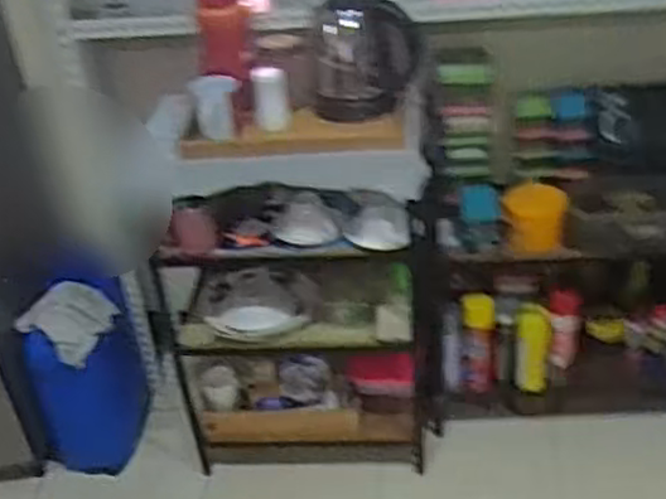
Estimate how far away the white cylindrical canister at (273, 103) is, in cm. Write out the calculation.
Endpoints: (267, 66), (274, 132)
Real size ≈ 12.1 cm
Apparent size = sqrt((274 - 267)^2 + (132 - 66)^2) = 66 px
Focal length ≈ 860 px
Depth = focal length * real size / apparent size = 860 * 12.1 / 66 = 157.7 cm
